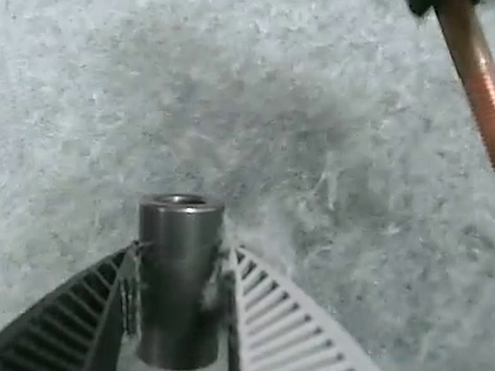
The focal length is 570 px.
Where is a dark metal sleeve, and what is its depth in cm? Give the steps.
Position in the image: (179, 225)
Edges: (141, 282), (217, 283)
Size in pixels = √((217 − 141)² + (283 − 282)²) = 76 px
True size ≈ 1.7 cm
Distance = focal length × true size / size in pixels = 570 × 1.7 / 76 = 12.8 cm
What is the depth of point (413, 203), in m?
0.20
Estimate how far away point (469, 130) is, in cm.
21.1
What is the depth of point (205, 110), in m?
0.27
